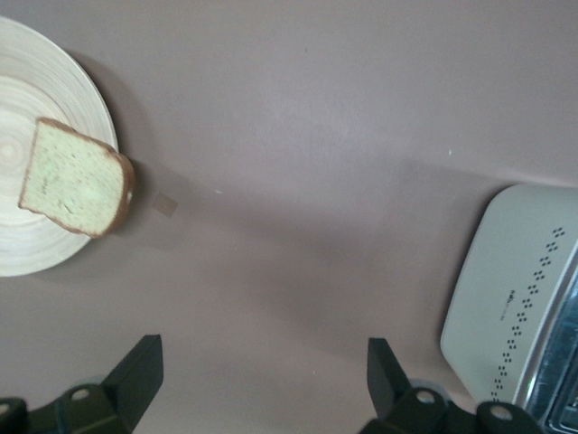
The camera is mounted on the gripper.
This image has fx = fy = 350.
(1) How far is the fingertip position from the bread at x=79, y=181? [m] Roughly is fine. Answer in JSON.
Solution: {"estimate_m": 0.35}
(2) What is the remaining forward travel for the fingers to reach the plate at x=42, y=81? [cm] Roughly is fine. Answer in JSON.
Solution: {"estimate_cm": 28}
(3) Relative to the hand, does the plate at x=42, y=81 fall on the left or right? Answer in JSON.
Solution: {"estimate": "left"}
